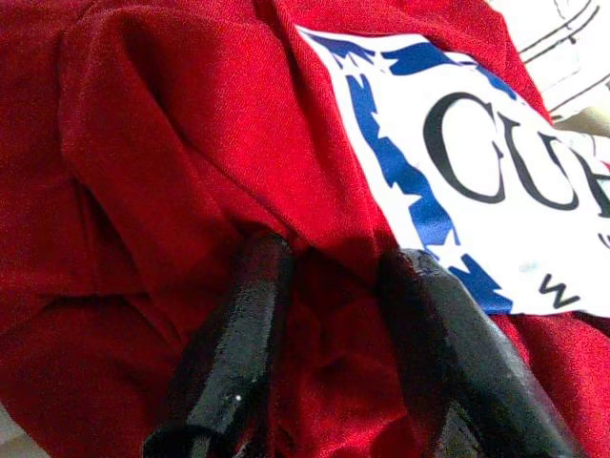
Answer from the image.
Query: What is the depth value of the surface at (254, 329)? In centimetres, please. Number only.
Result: 6.3
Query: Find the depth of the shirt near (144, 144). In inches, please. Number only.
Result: 3.6
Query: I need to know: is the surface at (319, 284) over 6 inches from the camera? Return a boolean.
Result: false
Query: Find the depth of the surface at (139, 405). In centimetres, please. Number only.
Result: 8.6
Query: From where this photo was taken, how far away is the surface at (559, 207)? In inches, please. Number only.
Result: 5.1
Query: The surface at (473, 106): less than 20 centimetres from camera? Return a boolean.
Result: true
